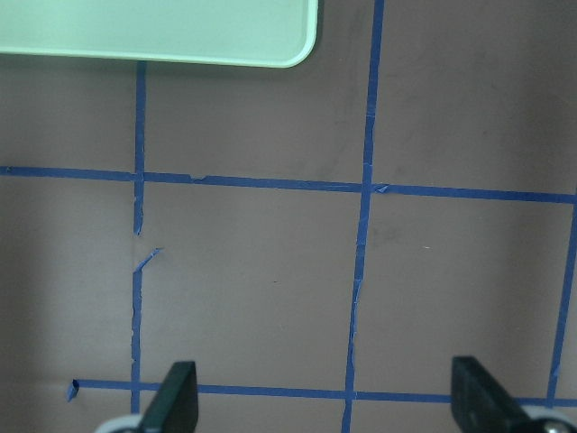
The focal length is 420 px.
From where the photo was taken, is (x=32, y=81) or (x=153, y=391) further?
(x=153, y=391)

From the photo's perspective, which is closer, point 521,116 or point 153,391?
point 521,116

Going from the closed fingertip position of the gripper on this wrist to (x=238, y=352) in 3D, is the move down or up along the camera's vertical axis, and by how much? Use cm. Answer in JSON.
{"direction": "down", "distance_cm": 9.5}

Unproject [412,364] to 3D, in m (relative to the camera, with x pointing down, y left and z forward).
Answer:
(0.169, -0.141, 0.482)

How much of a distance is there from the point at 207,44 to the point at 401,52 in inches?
7.90

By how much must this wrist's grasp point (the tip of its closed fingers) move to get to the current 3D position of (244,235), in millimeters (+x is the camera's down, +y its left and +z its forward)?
(-38, 61, 298)

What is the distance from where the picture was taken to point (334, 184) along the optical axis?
45.3 centimetres

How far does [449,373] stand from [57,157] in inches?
19.58

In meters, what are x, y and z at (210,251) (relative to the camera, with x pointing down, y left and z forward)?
(0.037, 0.087, 0.460)

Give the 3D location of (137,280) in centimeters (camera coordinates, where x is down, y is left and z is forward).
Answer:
(6.9, 16.8, 46.3)

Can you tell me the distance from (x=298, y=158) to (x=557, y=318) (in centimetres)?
34.8

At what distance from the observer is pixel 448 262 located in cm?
46.6

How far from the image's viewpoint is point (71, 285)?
0.462 meters

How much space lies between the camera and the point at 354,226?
0.459 meters

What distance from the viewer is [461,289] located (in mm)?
471

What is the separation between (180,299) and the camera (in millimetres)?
467

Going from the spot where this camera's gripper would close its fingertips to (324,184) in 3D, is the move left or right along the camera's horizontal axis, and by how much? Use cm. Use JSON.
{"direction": "right", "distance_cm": 2.5}

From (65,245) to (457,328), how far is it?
44.7 cm

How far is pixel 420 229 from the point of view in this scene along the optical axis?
0.461m

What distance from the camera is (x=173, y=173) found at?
1.470ft

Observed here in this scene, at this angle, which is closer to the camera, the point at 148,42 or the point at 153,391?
the point at 148,42

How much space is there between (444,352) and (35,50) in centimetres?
54.6

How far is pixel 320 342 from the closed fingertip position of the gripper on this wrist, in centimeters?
32.8

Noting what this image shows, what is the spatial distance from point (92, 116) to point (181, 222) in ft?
0.471

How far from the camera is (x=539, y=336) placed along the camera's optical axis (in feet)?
1.575
